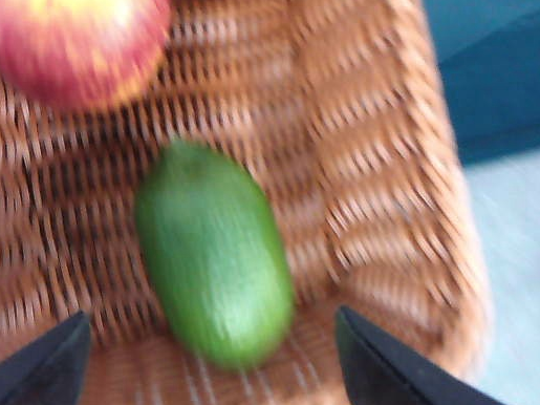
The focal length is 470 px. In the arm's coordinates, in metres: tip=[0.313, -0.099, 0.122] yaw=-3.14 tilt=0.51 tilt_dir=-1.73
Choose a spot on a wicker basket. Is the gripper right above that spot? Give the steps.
Wicker basket: at (365, 167)
Where the gripper would land: (207, 312)
Offset right in the image ≈ 0.066 m
Offset up in the image ≈ 0.057 m
Image right, in the arm's axes = (cos(yaw), sin(yaw)) = (cos(-3.14), sin(-3.14)) = (-1.000, -0.002)
Image up, in the arm's axes = (-sin(yaw), cos(yaw)) = (0.002, -1.000)
Move = offset right × image right + offset up × image up = 0.066 × (-1.000, -0.002) + 0.057 × (0.002, -1.000) = (-0.066, -0.057) m
Goal = tip + move = (0.313, -0.099) + (-0.066, -0.057) = (0.247, -0.156) m
Distance to move = √((-0.066)² + (-0.057)²) = 0.087 m
Lined up (within 0.02 m)? 0.087 ≥ 0.02, so no
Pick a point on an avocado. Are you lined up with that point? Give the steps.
Avocado: at (213, 254)
Where the gripper would land: (207, 312)
Offset right in the image ≈ 0.001 m
Offset up in the image ≈ 0.020 m
Image right, in the arm's axes = (cos(yaw), sin(yaw)) = (cos(-3.14), sin(-3.14)) = (-1.000, -0.002)
Image up, in the arm's axes = (-sin(yaw), cos(yaw)) = (0.002, -1.000)
Move = offset right × image right + offset up × image up = 0.001 × (-1.000, -0.002) + 0.020 × (0.002, -1.000) = (-0.001, -0.020) m
Goal = tip + move = (0.313, -0.099) + (-0.001, -0.020) = (0.312, -0.119) m
Distance to move = √((-0.001)² + (-0.020)²) = 0.02002 m
Lined up (within 0.02 m)? 0.02002 ≥ 0.02, so no
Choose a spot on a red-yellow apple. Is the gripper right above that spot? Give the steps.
Red-yellow apple: at (65, 25)
Where the gripper would land: (207, 312)
Offset right in the image ≈ -0.047 m
Offset up in the image ≈ 0.091 m
Image right, in the arm's axes = (cos(yaw), sin(yaw)) = (cos(-3.14), sin(-3.14)) = (-1.000, -0.002)
Image up, in the arm's axes = (-sin(yaw), cos(yaw)) = (0.002, -1.000)
Move = offset right × image right + offset up × image up = -0.047 × (-1.000, -0.002) + 0.091 × (0.002, -1.000) = (0.047, -0.091) m
Goal = tip + move = (0.313, -0.099) + (0.047, -0.091) = (0.360, -0.190) m
Distance to move = √(0.047² + (-0.091)²) = 0.102 m
Lined up (within 0.02 m)? 0.102 ≥ 0.02, so no
